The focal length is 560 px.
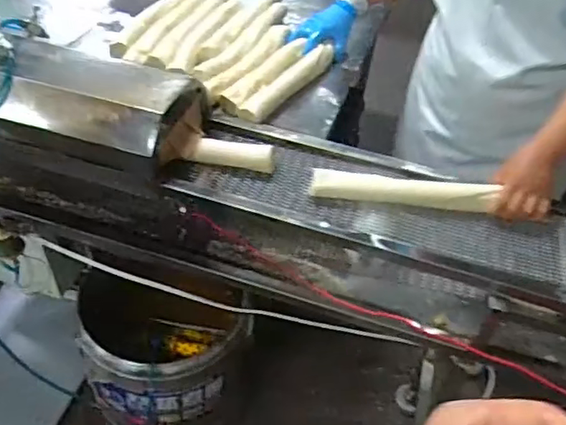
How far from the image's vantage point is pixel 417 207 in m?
0.932

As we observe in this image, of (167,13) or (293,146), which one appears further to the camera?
(167,13)

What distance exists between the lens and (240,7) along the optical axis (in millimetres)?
1312

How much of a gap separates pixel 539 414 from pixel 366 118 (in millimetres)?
1938

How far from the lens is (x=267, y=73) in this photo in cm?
110.0

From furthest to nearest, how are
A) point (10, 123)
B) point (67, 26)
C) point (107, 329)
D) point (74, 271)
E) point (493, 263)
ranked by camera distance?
1. point (74, 271)
2. point (67, 26)
3. point (107, 329)
4. point (10, 123)
5. point (493, 263)

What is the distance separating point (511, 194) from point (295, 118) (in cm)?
42.9

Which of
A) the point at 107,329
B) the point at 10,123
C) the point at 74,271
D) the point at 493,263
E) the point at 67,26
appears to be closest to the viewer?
the point at 493,263

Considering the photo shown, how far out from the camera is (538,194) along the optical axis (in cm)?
88.5

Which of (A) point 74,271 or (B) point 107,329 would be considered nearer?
(B) point 107,329

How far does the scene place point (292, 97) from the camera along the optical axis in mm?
1139

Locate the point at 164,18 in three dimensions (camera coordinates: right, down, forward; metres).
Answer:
(-0.265, -0.435, 1.253)

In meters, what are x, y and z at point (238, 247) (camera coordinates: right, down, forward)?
(-0.085, 0.067, 1.082)

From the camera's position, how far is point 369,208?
36.59 inches

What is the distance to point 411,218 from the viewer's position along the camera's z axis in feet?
3.030

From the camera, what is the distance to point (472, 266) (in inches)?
33.79

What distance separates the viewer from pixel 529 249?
34.98 inches

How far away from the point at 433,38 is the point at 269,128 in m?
0.399

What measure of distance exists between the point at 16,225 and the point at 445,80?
87.9cm

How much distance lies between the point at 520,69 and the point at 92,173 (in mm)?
779

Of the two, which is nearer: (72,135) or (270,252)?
(72,135)

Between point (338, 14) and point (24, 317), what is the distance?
124.4cm

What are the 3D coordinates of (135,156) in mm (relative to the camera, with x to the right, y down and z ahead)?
(-242, -92, 923)
